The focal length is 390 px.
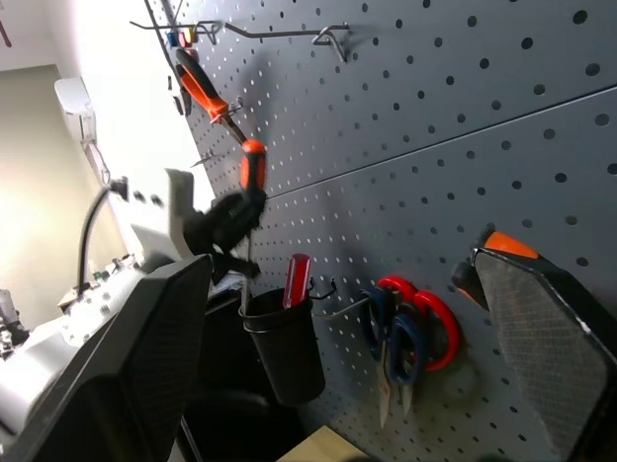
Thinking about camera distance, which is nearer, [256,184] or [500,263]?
[500,263]

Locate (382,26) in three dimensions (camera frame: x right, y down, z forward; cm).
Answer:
(4.9, -13.7, 26.0)

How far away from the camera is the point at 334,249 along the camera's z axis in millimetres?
415

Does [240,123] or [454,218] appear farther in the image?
[240,123]

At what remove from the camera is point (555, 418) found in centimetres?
7.4

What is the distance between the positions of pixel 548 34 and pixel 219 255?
0.827 ft

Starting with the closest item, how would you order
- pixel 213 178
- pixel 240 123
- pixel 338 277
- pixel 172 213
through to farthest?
pixel 172 213 → pixel 338 277 → pixel 240 123 → pixel 213 178

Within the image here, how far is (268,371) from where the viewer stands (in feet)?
1.407

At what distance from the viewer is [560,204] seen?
0.209 metres

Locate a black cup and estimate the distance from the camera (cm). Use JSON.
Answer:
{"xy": [283, 344], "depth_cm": 40.7}

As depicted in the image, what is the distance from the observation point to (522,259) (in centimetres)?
9.0

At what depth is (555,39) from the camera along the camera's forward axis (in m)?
0.185

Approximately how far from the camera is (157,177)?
0.258m

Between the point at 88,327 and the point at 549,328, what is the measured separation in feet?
0.898

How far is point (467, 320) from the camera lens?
29.4cm

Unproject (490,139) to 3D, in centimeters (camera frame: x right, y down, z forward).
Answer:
(10.6, -5.3, 22.8)

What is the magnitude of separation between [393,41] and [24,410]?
1.108ft

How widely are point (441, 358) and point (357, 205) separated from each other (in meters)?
0.148
